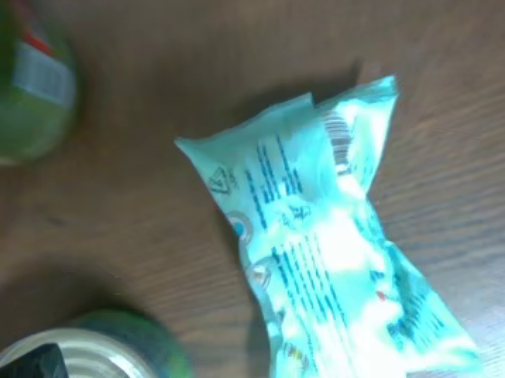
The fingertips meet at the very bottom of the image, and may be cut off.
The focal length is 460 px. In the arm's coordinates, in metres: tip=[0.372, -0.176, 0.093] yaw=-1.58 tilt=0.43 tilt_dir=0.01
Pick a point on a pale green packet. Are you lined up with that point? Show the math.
Pale green packet: at (363, 326)
Going straight down, the gripper lands at: (299, 298)
Offset right in the picture ~ 0.023 m
Offset up in the picture ~ -0.010 m
Picture right, in the arm's axes = (cos(yaw), sin(yaw)) = (cos(-1.58), sin(-1.58)) = (-0.009, -1.000)
Picture up, in the arm's axes = (-sin(yaw), cos(yaw)) = (1.000, -0.009)
Move = offset right * picture right + offset up * picture up = 0.023 * (-0.009, -1.000) + (-0.010) * (1.000, -0.009) = (-0.010, -0.023) m
New position = tip + move = (0.372, -0.176) + (-0.010, -0.023) = (0.362, -0.199) m
Distance to move = sqrt((-0.010)**2 + (-0.023)**2) = 0.025 m
Lined up (within 0.02 m)? 0.025 >= 0.02, so no
